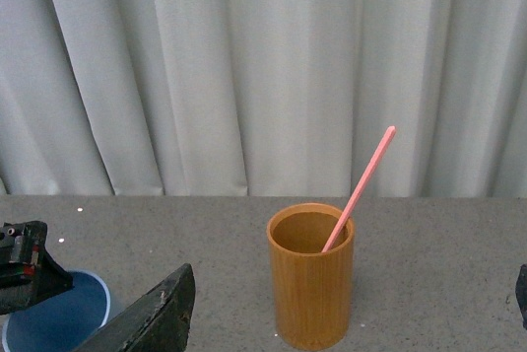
Operator: How far should the jaws open to grab the cup located at <311, 279>?
[A] 4.8 centimetres [B] 7.5 centimetres
Robot: [B]
Operator: Give the true size of the cup located at <311, 279> along its longest axis.
[A] 51.1 centimetres [B] 15.0 centimetres [C] 27.7 centimetres
Robot: [B]
Operator: How much distance separates the camera from the pink chopstick?
[A] 35.3 centimetres [B] 70.5 centimetres
Robot: [A]
Operator: Camera-to-cup located at <311, 279> range?
[A] 151.7 centimetres [B] 16.7 centimetres [C] 72.6 centimetres [D] 34.8 centimetres
Robot: [D]
Operator: What's the 3D distance the pink chopstick located at <388, 136> to the cup located at <311, 279>?
[A] 14.5 centimetres [B] 20.5 centimetres
Robot: [A]
